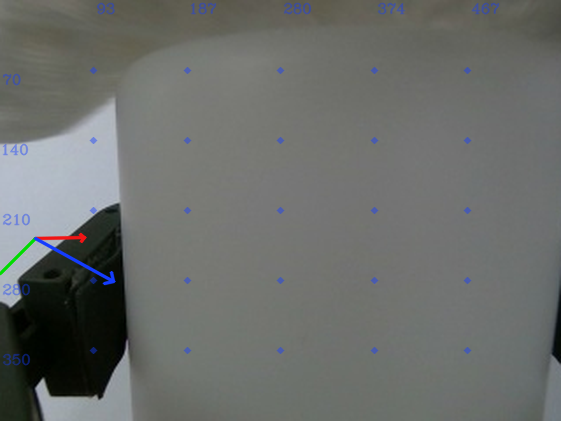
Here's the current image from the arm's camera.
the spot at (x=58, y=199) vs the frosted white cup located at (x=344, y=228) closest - The frosted white cup located at (x=344, y=228)
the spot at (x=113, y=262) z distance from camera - 7.7 centimetres
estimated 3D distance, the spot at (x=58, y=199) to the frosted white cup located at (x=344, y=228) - 27.2 centimetres
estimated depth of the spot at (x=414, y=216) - 5.3 centimetres
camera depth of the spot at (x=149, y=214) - 6.2 centimetres
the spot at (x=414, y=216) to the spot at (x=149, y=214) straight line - 4.1 centimetres
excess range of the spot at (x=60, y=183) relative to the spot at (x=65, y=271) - 21.0 centimetres
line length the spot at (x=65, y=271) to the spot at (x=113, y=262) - 1.0 centimetres
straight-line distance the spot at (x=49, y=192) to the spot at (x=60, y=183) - 0.9 centimetres
